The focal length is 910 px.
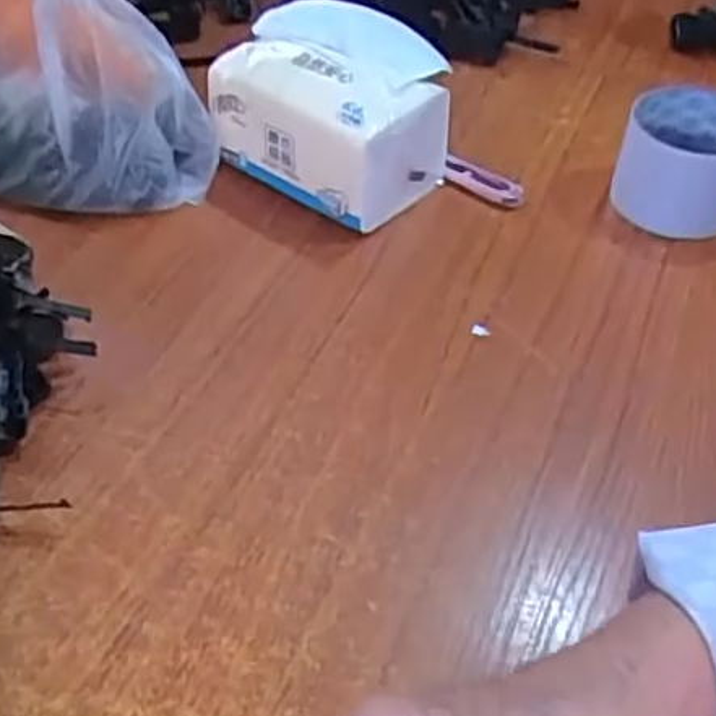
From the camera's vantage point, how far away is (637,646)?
275 mm

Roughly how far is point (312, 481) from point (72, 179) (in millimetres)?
263

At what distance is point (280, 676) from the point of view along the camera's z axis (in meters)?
0.365

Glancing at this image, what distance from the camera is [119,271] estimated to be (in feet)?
1.754

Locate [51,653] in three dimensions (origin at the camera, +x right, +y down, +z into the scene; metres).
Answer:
(-0.127, 0.122, 0.370)

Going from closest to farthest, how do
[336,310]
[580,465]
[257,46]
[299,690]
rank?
[299,690]
[580,465]
[336,310]
[257,46]

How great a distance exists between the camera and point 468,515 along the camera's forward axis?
427 mm

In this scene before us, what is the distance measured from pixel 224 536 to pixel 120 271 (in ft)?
0.646

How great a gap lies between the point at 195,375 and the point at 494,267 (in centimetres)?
19.5

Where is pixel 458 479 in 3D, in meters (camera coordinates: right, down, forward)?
(0.049, 0.060, 0.442)

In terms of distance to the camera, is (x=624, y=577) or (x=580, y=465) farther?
(x=580, y=465)

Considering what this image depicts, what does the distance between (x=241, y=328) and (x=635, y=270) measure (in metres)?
0.242

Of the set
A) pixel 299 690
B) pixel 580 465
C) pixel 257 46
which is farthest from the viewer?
pixel 257 46

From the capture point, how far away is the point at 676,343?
1.664 feet

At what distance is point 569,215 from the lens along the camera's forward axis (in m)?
0.590

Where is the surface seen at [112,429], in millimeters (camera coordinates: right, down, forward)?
(-123, 36, 453)

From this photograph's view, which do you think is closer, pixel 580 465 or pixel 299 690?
pixel 299 690

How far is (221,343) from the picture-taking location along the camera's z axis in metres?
0.496

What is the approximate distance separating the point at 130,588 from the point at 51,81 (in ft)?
1.047

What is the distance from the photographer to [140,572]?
39.6 cm

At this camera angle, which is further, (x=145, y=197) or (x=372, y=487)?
(x=145, y=197)

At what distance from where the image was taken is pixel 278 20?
595 millimetres

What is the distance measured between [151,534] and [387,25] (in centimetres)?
35.9
